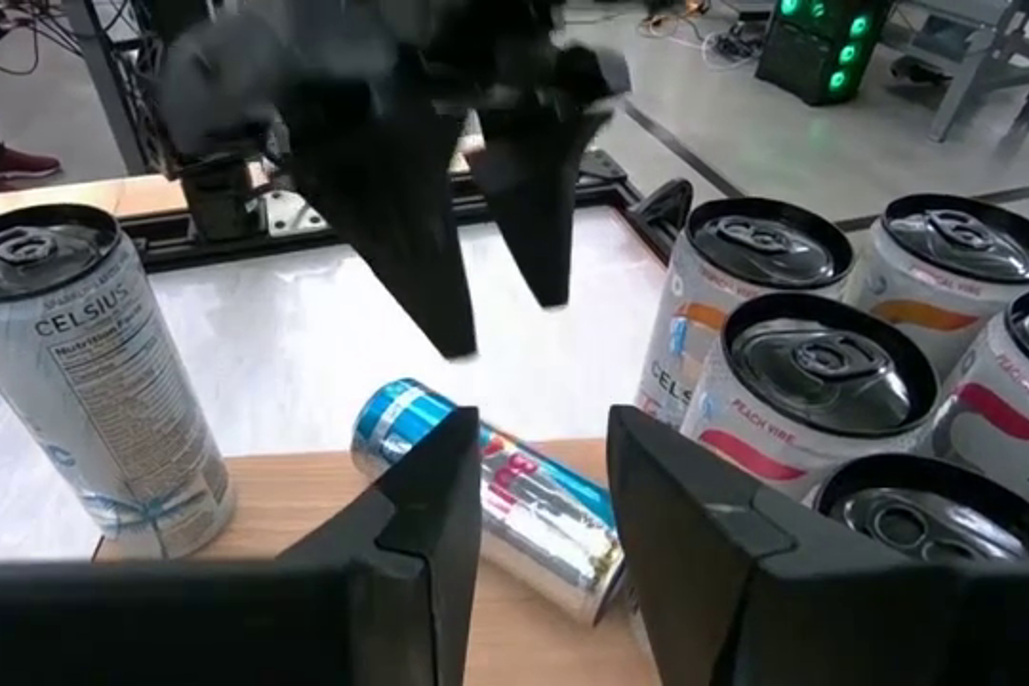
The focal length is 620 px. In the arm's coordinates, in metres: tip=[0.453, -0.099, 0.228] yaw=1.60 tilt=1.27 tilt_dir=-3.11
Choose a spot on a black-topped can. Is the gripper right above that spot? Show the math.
Black-topped can: at (816, 389)
Spot straight below the gripper: (536, 529)
Offset right in the picture ≈ 0.074 m
Offset up in the picture ≈ 0.040 m
Picture right, in the arm's axes = (cos(yaw), sin(yaw)) = (cos(1.60), sin(1.60)) = (-0.029, 1.000)
Picture up, in the arm's axes = (-sin(yaw), cos(yaw)) = (-1.000, -0.029)
Move = offset right × picture right + offset up × picture up = 0.074 × (-0.029, 1.000) + 0.040 × (-1.000, -0.029) = (-0.042, 0.073) m
New position = tip + move = (0.453, -0.099) + (-0.042, 0.073) = (0.411, -0.026) m
Length of the move = √((-0.042)² + 0.073²) = 0.084 m
Lined up (within 0.02 m)? 0.084 ≥ 0.02, so no
